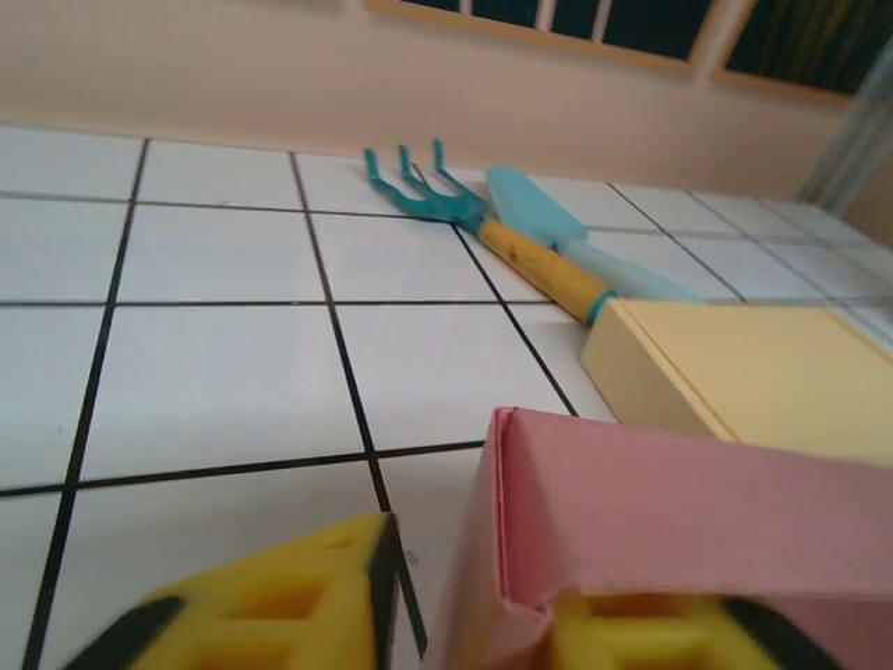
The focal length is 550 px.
I'm teleoperating. How do I nudge the gripper in its own frame to get to the pink box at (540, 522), in centimetres? Number only. Use signs: + is right and down and forward. Answer: (1.1, -2.0, -1.7)
